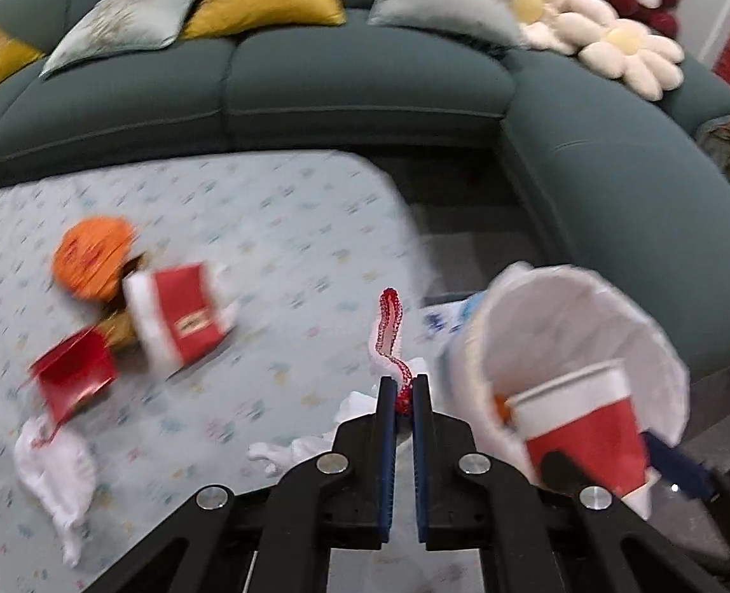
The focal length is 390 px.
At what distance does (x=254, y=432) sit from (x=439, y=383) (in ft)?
0.529

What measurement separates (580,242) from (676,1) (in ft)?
5.294

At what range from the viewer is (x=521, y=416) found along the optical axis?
6.22 inches

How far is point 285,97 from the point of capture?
0.773 metres

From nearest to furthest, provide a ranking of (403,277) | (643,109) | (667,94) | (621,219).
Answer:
(403,277) → (621,219) → (643,109) → (667,94)

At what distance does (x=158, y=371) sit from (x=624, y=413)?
1.116 feet

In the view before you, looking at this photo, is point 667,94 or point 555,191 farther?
point 667,94

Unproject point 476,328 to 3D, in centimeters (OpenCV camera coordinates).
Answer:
(9.5, 2.8, 32.6)

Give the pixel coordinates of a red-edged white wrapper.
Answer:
[390,327]

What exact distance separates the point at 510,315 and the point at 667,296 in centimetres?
34.5

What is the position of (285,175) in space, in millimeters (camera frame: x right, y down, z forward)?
(-100, -146, 458)

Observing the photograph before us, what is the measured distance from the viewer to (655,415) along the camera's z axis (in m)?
0.321

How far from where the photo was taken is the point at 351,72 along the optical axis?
2.552 feet

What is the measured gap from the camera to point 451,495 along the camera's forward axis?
0.073 meters

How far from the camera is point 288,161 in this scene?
475mm

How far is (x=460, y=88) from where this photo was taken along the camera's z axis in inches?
32.45

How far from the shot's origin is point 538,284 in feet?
1.256

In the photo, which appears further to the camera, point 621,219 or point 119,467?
point 621,219
